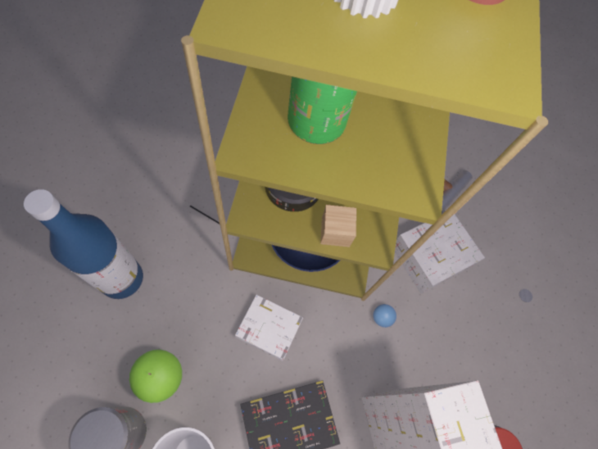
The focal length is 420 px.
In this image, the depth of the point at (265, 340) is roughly 688 millimetres.
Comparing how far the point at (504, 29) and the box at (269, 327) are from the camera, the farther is the box at (269, 327).
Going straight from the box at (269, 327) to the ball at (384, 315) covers 195 millimetres.
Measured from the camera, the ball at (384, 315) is 710 millimetres away.
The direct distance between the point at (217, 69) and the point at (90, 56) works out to 273 millimetres.
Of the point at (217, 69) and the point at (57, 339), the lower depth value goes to the point at (57, 339).
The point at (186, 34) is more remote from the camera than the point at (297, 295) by 213 millimetres.
